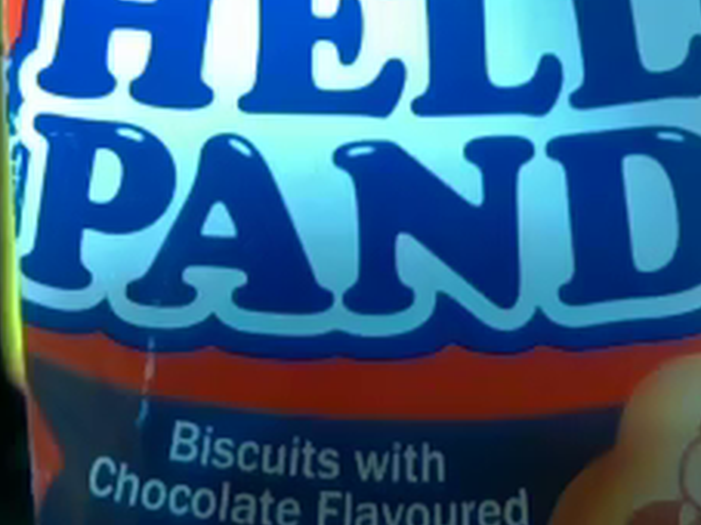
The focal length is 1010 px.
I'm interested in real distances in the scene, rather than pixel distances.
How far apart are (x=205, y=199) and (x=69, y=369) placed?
0.014 meters

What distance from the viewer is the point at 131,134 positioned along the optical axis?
0.065 metres

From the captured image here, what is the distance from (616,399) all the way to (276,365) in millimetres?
21

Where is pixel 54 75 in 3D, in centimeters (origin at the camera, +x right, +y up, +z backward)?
(-1.9, 1.2, -6.7)

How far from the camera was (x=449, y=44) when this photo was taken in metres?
0.062

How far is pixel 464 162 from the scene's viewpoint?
0.205 feet

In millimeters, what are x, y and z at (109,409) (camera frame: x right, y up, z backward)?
(-15, -9, -66)

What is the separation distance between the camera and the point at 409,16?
6.3 cm

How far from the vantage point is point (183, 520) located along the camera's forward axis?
6.5cm

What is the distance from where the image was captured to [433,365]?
0.206 feet

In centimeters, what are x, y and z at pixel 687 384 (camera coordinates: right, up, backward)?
(2.1, -0.8, -6.2)

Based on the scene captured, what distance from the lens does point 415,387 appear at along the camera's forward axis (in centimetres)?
6.3

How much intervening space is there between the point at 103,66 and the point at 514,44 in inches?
1.04

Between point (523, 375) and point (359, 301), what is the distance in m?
0.011

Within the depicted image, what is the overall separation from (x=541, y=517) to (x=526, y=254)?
0.054ft

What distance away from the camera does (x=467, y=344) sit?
0.063m

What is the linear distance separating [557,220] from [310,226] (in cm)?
1.5

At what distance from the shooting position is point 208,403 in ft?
0.211
